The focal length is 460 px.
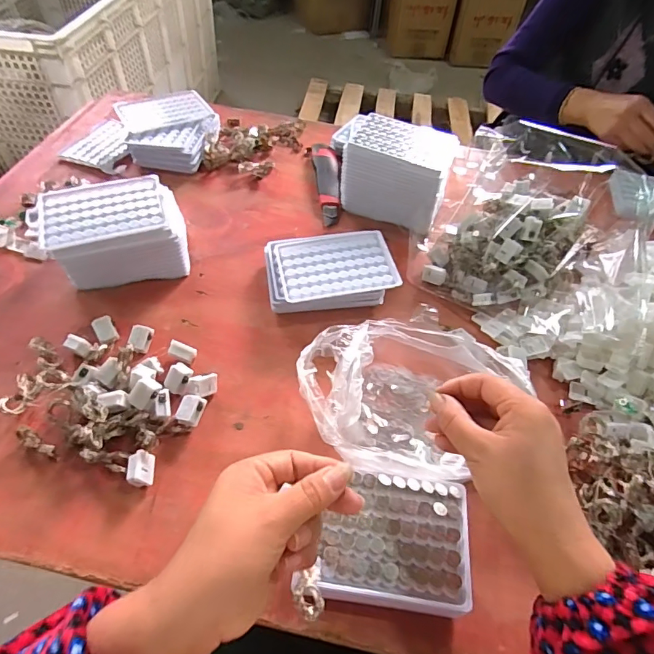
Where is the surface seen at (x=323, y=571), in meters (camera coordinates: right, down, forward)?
(-0.003, 0.182, 0.338)

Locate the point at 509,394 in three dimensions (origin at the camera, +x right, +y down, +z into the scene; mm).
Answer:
(127, 47, 316)

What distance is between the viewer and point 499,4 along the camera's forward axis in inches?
77.13

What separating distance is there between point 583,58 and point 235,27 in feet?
6.409

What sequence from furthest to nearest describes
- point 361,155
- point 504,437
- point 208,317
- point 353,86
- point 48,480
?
point 353,86 → point 361,155 → point 208,317 → point 48,480 → point 504,437

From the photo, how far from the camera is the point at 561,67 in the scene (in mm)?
874

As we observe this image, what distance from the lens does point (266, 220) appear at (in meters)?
0.621

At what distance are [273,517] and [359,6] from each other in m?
2.606

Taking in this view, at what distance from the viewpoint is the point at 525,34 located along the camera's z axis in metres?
0.869

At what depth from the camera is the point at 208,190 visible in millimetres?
659

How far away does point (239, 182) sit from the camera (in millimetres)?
668

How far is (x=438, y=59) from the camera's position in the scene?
2.189 meters

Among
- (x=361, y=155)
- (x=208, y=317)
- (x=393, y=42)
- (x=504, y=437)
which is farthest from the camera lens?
(x=393, y=42)

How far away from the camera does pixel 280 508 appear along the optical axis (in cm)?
26.8

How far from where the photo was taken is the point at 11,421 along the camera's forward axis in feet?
1.377

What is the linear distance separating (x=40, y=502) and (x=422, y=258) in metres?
0.479

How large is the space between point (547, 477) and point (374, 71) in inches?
87.10

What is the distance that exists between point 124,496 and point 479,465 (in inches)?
11.48

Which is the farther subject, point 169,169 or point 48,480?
point 169,169

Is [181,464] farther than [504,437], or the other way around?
[181,464]

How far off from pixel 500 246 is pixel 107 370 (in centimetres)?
44.8

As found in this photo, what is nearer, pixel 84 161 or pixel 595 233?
pixel 595 233

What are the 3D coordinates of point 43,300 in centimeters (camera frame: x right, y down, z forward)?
(-31.7, -2.9, 50.9)
